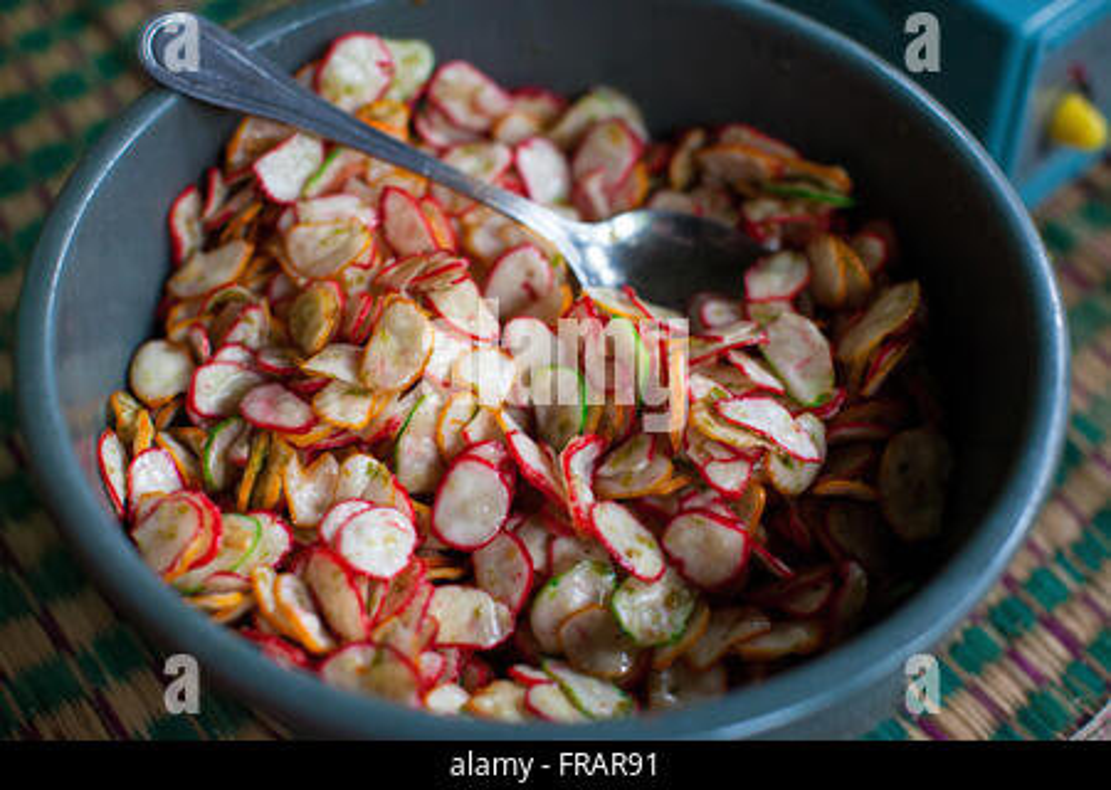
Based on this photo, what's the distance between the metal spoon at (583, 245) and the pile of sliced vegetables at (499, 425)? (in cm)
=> around 7.1 centimetres
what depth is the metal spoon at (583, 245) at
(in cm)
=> around 50.3 centimetres
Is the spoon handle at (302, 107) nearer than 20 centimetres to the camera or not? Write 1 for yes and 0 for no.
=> 0
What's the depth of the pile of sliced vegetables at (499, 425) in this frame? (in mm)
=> around 461 millimetres
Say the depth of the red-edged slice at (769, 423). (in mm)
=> around 451 millimetres
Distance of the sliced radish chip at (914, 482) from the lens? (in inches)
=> around 17.6 inches
